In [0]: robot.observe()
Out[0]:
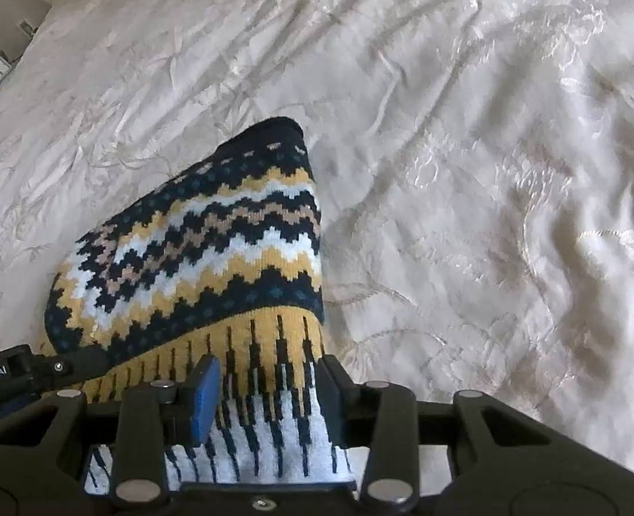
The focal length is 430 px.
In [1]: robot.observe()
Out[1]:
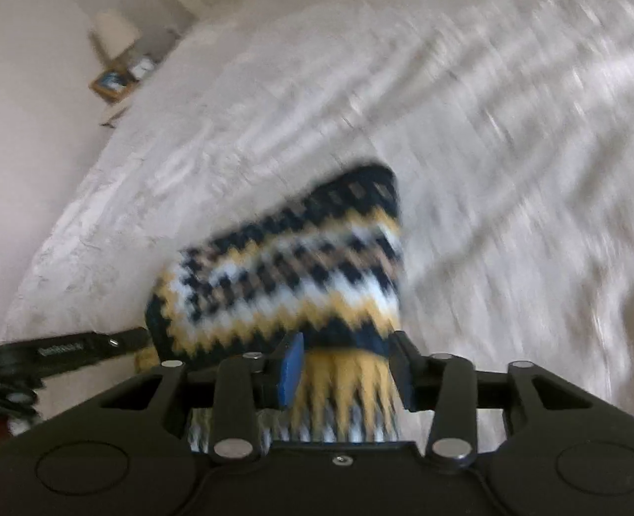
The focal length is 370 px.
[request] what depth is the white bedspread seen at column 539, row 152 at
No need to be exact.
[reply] From where the picture was taken, the white bedspread seen at column 539, row 152 is about 10 inches away.
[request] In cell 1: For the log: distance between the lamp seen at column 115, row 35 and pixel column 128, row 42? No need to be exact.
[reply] The distance of the lamp seen at column 115, row 35 from pixel column 128, row 42 is about 3 inches.
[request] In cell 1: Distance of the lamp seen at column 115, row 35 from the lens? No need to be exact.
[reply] Along the camera's viewing axis, the lamp seen at column 115, row 35 is 54 inches out.
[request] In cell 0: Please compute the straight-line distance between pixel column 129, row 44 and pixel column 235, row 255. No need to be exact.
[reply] The real-world distance between pixel column 129, row 44 and pixel column 235, row 255 is approximately 23 inches.
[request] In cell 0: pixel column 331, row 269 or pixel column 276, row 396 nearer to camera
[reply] The nearer to the camera, of pixel column 331, row 269 and pixel column 276, row 396, is pixel column 276, row 396.
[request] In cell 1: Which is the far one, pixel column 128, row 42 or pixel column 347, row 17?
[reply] Of the two, pixel column 128, row 42 and pixel column 347, row 17, the farther is pixel column 128, row 42.
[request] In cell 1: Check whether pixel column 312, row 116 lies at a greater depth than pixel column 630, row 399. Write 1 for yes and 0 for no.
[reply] 1
